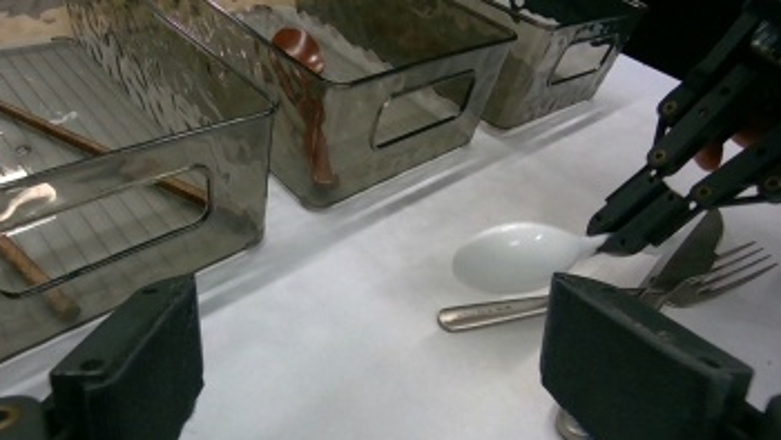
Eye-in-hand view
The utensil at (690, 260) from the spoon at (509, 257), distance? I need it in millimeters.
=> ~150 millimeters
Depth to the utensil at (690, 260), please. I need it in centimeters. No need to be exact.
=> ~29 centimeters
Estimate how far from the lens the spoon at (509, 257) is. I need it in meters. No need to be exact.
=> ~0.22 meters
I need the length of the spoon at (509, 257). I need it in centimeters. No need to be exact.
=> ~7 centimeters
